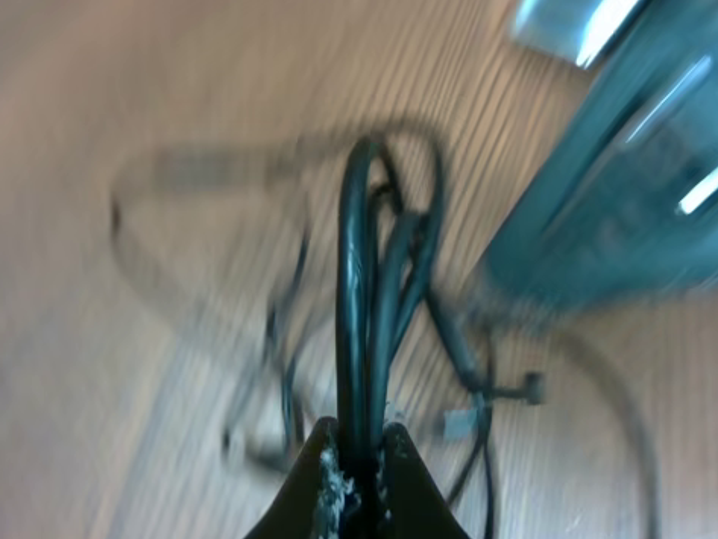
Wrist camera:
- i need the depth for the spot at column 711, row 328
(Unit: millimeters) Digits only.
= 322
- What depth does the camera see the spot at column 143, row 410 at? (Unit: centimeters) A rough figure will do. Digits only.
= 30
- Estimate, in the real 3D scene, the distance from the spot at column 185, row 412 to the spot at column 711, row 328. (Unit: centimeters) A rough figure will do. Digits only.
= 35
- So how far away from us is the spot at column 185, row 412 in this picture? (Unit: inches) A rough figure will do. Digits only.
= 12
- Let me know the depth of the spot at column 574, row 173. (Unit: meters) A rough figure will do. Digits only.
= 0.12
